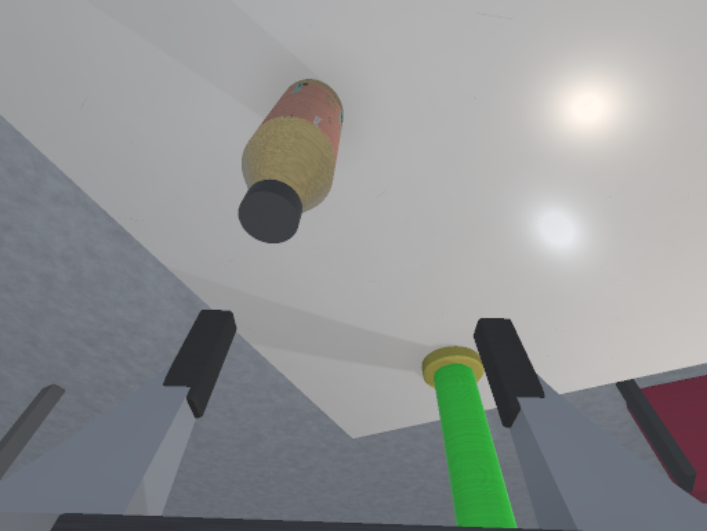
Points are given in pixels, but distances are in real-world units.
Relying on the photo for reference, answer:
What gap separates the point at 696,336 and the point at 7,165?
5.360 ft

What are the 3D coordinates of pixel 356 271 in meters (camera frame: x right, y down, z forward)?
(0.004, 0.008, 0.426)

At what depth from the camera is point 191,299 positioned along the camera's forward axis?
1352 mm

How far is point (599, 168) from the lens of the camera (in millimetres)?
335

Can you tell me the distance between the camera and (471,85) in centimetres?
29.3

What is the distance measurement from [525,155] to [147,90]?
0.347 meters

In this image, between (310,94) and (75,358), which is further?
(75,358)

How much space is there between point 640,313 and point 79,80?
0.670 metres

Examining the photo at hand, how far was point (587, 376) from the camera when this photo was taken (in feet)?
1.800

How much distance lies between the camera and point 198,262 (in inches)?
16.65

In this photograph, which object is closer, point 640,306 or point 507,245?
point 507,245

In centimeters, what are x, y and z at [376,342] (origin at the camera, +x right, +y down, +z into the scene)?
(3.3, 11.2, 50.9)

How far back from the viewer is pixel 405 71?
28.8 centimetres

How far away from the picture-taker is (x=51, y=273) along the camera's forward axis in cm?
128.6

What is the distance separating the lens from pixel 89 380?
173.7 centimetres

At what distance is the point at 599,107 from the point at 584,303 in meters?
0.252

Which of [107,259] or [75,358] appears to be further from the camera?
[75,358]

